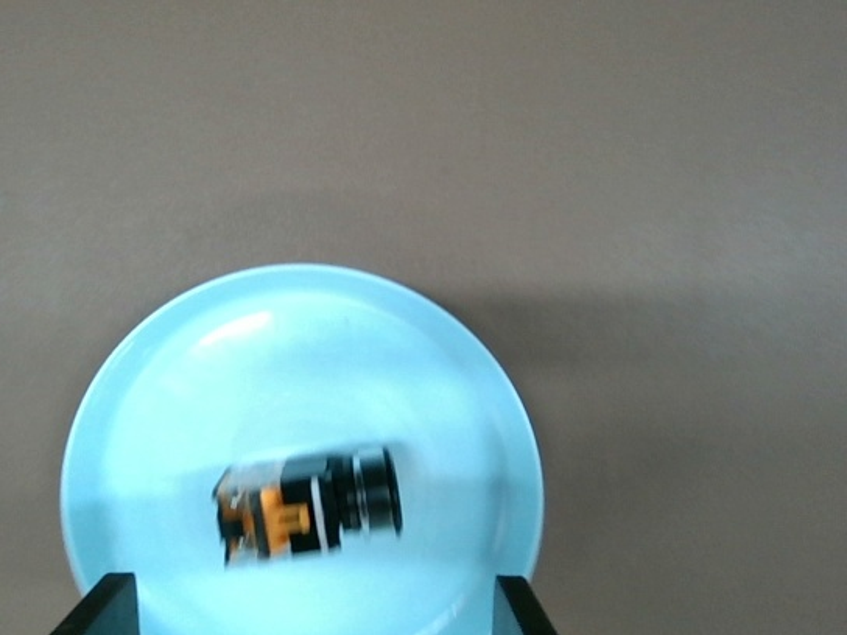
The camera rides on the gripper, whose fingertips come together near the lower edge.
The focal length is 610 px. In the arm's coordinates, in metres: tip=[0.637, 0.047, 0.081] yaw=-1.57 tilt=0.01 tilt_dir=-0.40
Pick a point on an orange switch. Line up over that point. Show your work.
Orange switch: at (310, 505)
Where the gripper would land: (325, 539)
Gap right in the picture ≈ -0.005 m
Gap up in the picture ≈ 0.013 m
Picture right, in the arm's axes = (cos(yaw), sin(yaw)) = (cos(-1.57), sin(-1.57)) = (0.001, -1.000)
Picture up, in the arm's axes = (-sin(yaw), cos(yaw)) = (1.000, 0.001)
Move = gap right * picture right + gap up * picture up = -0.005 * (0.001, -1.000) + 0.013 * (1.000, 0.001) = (0.013, 0.005) m
Target = tip + move = (0.637, 0.047) + (0.013, 0.005) = (0.650, 0.052) m
Length of the move = sqrt(0.013^2 + 0.005^2) = 0.014 m
Lined up before moving (within 0.02 m)? 0.014 < 0.02, so yes
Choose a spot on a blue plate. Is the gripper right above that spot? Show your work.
Blue plate: at (304, 350)
Where the gripper would land: (325, 539)
Gap right in the picture ≈ -0.007 m
Gap up in the picture ≈ 0.068 m
Picture right, in the arm's axes = (cos(yaw), sin(yaw)) = (cos(-1.57), sin(-1.57)) = (0.001, -1.000)
Picture up, in the arm's axes = (-sin(yaw), cos(yaw)) = (1.000, 0.001)
Move = gap right * picture right + gap up * picture up = -0.007 * (0.001, -1.000) + 0.068 * (1.000, 0.001) = (0.068, 0.007) m
Target = tip + move = (0.637, 0.047) + (0.068, 0.007) = (0.705, 0.054) m
Length of the move = sqrt(0.068^2 + 0.007^2) = 0.068 m
Lined up (within 0.02 m)? 0.068 >= 0.02, so no
